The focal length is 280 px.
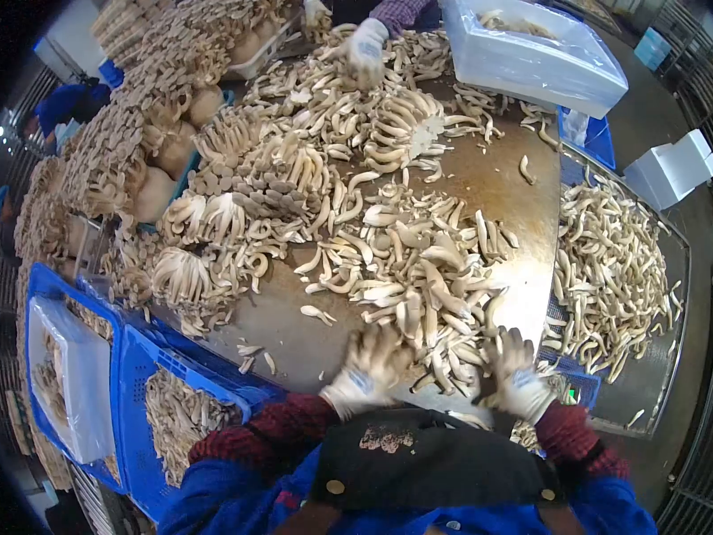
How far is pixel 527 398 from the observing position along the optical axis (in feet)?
1.11

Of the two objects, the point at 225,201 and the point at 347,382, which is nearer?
the point at 347,382

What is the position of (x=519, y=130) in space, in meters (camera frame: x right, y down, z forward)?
(0.404, -0.361, 0.550)

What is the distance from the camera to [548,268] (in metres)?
0.47

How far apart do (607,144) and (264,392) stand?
235.2 cm

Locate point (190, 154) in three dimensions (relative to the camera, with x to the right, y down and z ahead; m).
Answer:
(-0.430, -0.289, 0.564)

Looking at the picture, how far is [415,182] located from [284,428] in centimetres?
51.1

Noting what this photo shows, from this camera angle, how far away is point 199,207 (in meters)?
0.49

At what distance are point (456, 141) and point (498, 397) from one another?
54.2cm

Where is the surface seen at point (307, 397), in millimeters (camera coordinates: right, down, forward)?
(-79, 198, 387)

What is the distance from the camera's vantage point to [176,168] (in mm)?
552

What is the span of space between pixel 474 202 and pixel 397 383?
386 mm

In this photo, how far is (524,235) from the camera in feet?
1.60

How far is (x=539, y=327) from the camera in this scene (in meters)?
0.44

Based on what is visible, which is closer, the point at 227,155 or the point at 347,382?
the point at 347,382

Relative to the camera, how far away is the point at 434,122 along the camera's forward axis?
1.590 feet

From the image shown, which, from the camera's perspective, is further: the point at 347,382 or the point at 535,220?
the point at 535,220

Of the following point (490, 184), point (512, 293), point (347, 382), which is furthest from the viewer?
point (490, 184)

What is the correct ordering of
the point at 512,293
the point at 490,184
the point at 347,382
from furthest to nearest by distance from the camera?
the point at 490,184
the point at 512,293
the point at 347,382

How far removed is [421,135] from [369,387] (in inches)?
18.56

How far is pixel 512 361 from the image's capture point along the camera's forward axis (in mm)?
402

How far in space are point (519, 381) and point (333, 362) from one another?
33.8cm

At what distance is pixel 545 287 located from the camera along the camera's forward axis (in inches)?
18.10
